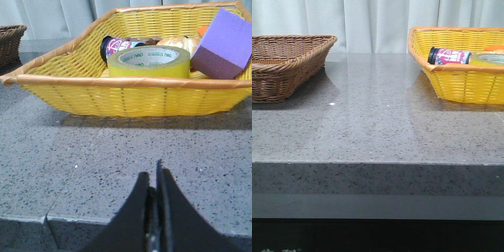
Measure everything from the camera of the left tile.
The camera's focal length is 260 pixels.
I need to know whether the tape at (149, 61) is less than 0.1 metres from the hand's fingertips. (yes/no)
no
